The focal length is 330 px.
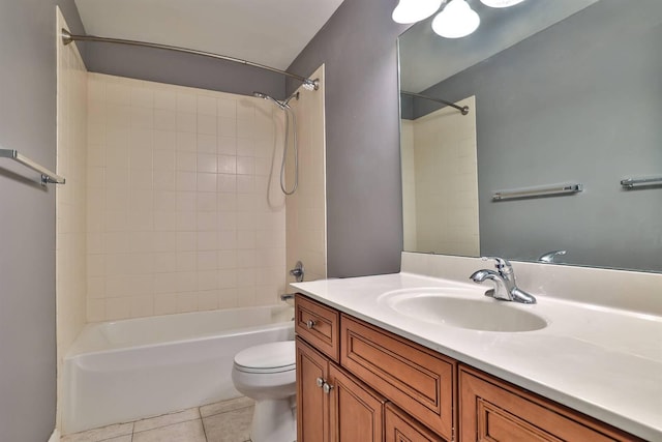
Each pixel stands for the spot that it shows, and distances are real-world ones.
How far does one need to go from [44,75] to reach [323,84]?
1479 millimetres

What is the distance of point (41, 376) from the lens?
54.6 inches

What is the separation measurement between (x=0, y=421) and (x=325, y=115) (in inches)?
81.0

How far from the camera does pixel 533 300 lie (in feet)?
3.04

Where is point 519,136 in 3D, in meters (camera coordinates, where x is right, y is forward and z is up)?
(0.64, 1.11, 0.29)

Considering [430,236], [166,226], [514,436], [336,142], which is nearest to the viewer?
[514,436]

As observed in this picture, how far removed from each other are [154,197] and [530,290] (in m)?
2.52

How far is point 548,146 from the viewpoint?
3.35ft

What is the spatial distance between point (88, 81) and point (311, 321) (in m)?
2.46

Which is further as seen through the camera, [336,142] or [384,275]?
[336,142]

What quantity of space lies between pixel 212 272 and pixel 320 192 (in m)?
1.16

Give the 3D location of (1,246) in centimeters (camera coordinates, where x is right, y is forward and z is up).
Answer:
(-106, 105, -8)

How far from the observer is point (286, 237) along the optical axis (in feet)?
9.63

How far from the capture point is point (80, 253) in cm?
213

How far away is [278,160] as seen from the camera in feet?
9.64

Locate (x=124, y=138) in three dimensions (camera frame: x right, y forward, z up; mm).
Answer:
(-1535, 2432, 615)

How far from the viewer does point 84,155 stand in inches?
88.6

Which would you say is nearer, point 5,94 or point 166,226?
point 5,94

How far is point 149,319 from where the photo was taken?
2.44 m

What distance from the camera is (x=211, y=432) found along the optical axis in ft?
5.55

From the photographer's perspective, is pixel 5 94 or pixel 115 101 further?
pixel 115 101

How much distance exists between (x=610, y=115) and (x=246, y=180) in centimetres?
245

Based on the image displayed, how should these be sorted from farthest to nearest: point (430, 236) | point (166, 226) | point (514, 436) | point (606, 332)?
point (166, 226) → point (430, 236) → point (606, 332) → point (514, 436)
